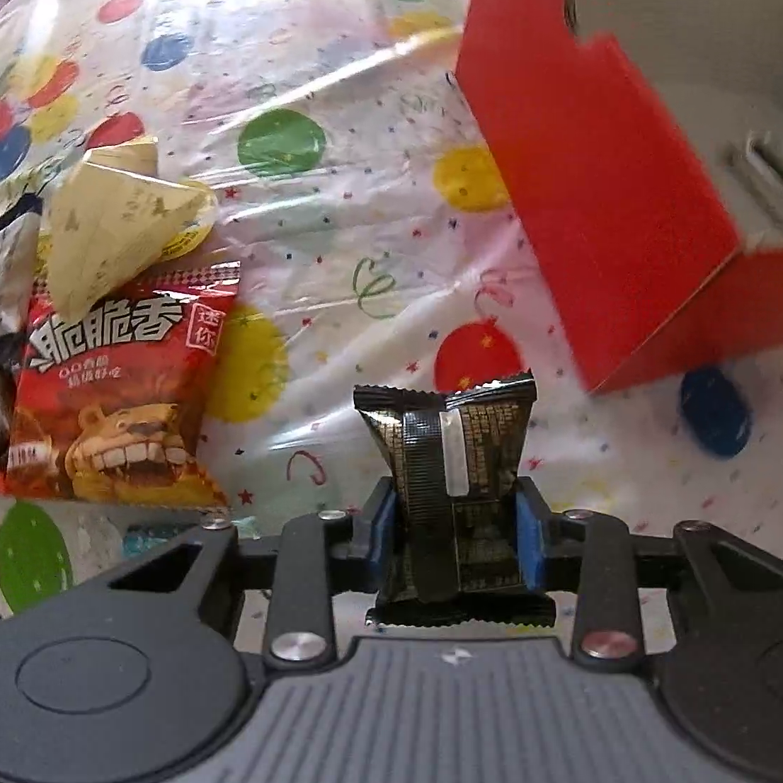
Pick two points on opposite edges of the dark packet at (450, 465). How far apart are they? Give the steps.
Actual span: about 5.5 cm
Edges: (444, 394), (461, 594)
Apparent span = sqrt((461 - 444)^2 + (594 - 394)^2) = 201 px
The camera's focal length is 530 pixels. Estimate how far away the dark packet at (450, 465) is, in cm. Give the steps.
Depth = focal length * actual span / apparent span = 530 * 5.5 / 201 = 14.5 cm
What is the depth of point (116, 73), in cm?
25.4
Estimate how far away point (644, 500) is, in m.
0.20
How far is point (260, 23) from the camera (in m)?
0.28
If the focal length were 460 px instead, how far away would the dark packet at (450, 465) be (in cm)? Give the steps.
Depth = focal length * actual span / apparent span = 460 * 5.5 / 201 = 12.6 cm
